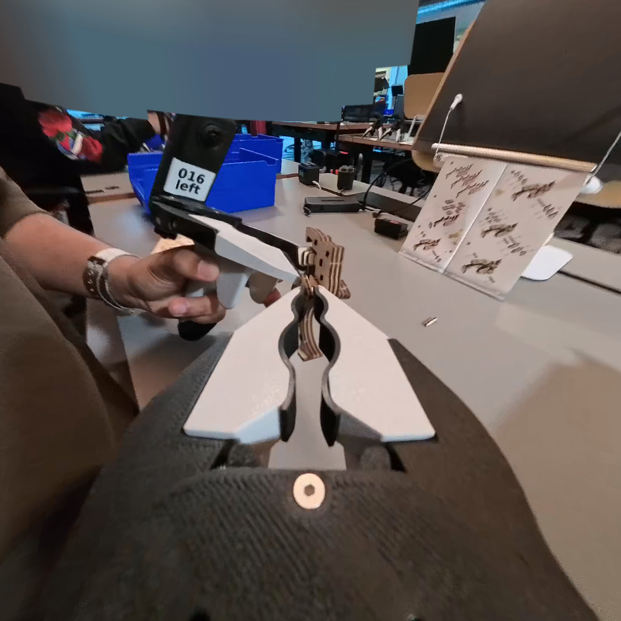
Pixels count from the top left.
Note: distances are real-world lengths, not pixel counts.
dist the spot at pixel [91, 258] to the spot at pixel [435, 394]?
32.0 cm
What is the depth value of the spot at pixel [355, 259]?
44.2 cm
Please give distance of the spot at pixel [355, 259] from the spot at pixel [281, 371].
38.5 cm
Please tell me the depth of the spot at pixel [355, 135] as seen from the camera.
216.8 cm
Find the depth of the spot at pixel [435, 394].
7.4 cm
In this picture, how far from the camera is the spot at pixel [91, 258]?
25.8 cm
From this vantage point, how far off is the spot at pixel [169, 378]?
24.4 cm
